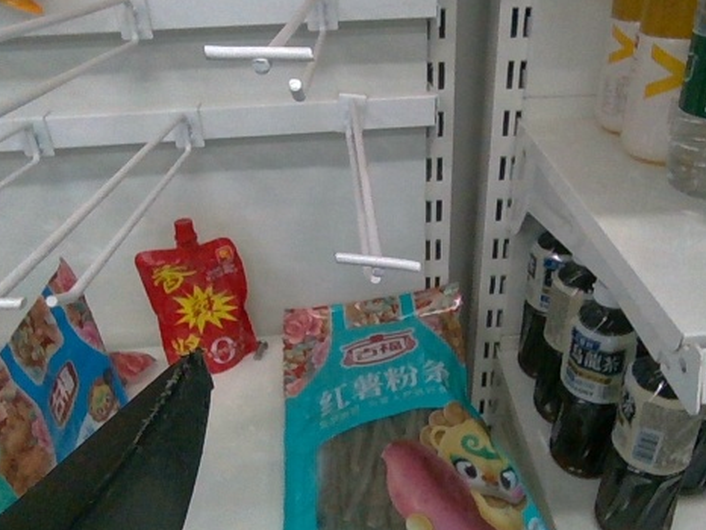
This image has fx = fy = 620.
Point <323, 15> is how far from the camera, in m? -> Roughly 0.50 meters.
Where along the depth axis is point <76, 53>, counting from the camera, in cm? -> Roughly 52 centimeters.
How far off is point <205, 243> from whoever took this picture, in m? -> Roughly 0.60 meters.
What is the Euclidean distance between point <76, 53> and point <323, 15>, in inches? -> Roughly 8 inches.
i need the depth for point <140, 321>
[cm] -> Roughly 67 centimeters.
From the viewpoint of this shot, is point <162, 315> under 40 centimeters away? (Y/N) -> N.
